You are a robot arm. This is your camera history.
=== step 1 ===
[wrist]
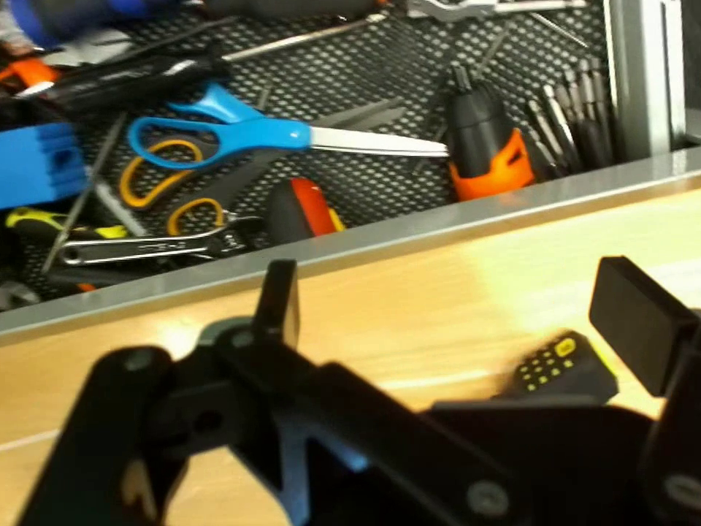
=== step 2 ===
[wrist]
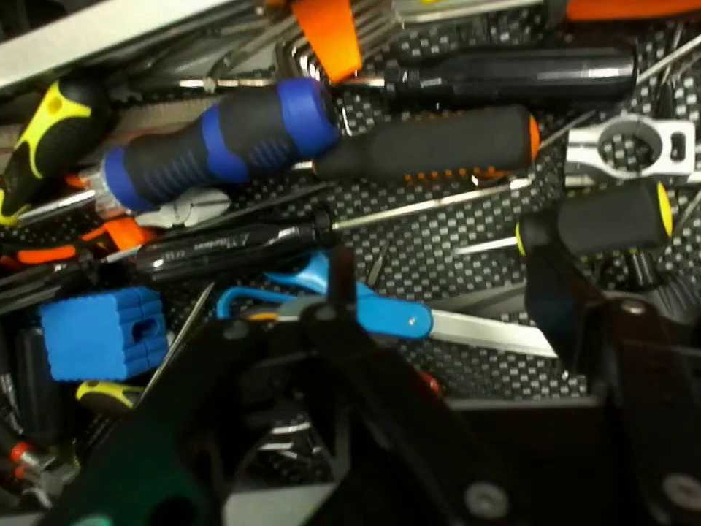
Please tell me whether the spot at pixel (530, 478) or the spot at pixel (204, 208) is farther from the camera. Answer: The spot at pixel (204, 208)
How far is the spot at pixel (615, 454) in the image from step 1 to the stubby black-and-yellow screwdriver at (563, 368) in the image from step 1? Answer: Roughly 20.1 cm
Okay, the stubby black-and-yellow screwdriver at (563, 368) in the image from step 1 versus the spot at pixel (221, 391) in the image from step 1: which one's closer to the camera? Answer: The spot at pixel (221, 391) in the image from step 1
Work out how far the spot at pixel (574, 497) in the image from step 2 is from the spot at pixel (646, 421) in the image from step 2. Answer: Roughly 1.6 cm
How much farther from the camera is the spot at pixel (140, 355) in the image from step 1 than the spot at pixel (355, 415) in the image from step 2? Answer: 2.4 cm
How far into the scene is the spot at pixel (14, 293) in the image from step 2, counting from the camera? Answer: Roughly 34.5 cm
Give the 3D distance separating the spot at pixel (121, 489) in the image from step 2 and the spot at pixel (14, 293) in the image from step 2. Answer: Roughly 32.4 cm
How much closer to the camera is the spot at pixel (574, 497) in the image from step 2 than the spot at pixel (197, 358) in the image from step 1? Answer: 4.2 cm
